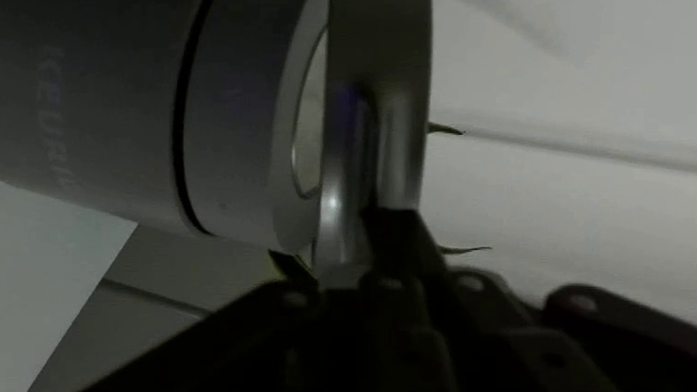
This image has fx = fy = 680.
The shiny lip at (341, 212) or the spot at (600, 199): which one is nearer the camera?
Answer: shiny lip at (341, 212)
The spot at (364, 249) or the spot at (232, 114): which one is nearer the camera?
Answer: spot at (364, 249)
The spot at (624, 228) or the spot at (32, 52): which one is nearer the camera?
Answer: spot at (32, 52)
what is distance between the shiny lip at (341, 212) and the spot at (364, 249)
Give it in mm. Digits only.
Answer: 34
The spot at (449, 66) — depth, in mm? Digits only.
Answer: 791
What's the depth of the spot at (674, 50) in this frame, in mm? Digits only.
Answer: 703
